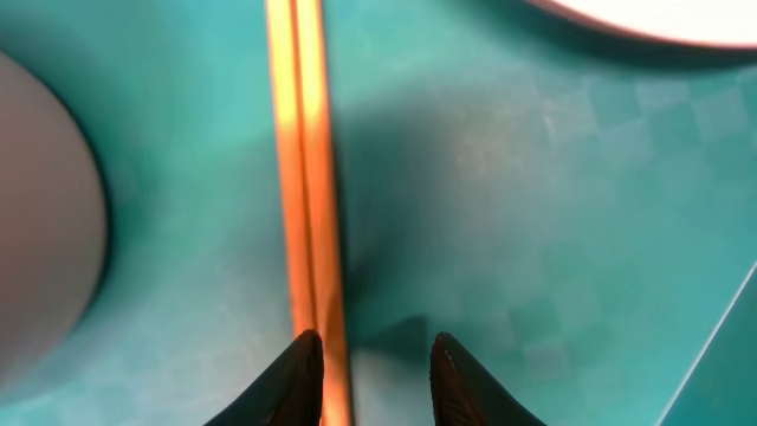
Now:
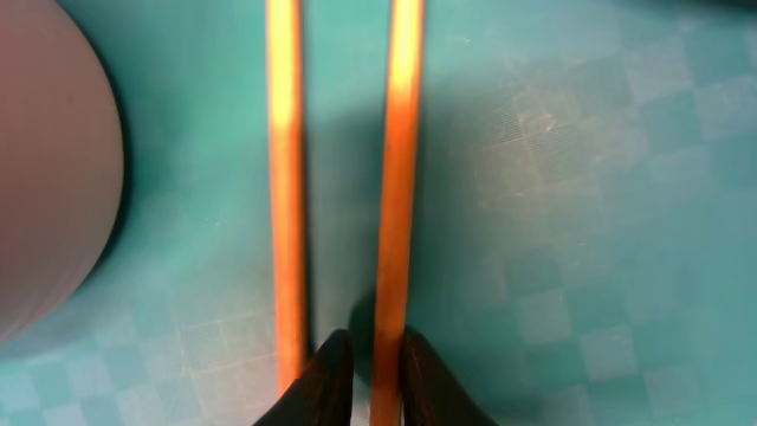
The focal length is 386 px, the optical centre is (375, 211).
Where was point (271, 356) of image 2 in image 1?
hidden
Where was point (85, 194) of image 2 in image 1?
[74, 254]
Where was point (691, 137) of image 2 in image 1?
[603, 168]
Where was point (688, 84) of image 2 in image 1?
[597, 124]
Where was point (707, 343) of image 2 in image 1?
[629, 338]
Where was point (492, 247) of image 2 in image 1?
[445, 271]
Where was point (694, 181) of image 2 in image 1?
[608, 204]
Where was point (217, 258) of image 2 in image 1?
[199, 298]
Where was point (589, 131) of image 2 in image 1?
[520, 167]
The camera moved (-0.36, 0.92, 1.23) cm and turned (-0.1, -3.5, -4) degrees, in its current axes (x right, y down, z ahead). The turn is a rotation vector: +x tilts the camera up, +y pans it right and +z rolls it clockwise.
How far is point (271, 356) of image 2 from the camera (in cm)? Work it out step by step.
Match in image 1: hidden, so can't triangulate
Depth by eye ≈ 10.2 cm
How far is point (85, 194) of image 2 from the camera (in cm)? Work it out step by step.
Match in image 1: (74, 254)
Lens distortion: small
Corrected for the turn = (74, 254) rotated by (0.1, 3.5, 4) degrees = (108, 232)
Disparity in y = 232 - 194 = 38 px
Pixels from centre = 232 - 211 = 21 px
Depth = (focal length * move down - pixels from centre * move ahead) / disparity = (386 * 0.92 - 21 * 1.23) / 38 = (355.12 - 25.83) / 38 = 329.29 / 38 = 8.7 cm
